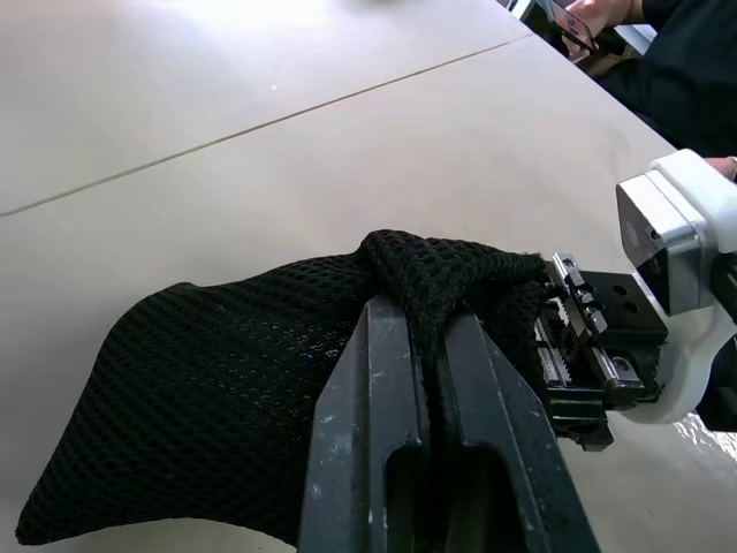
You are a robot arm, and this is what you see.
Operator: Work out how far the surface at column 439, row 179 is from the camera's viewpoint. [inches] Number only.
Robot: 12.8
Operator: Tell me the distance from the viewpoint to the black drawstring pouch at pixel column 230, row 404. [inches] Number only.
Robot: 3.8
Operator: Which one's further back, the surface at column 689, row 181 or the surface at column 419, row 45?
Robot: surface at column 419, row 45
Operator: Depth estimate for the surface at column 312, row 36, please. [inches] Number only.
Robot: 14.7
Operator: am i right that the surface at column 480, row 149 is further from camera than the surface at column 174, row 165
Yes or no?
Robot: yes
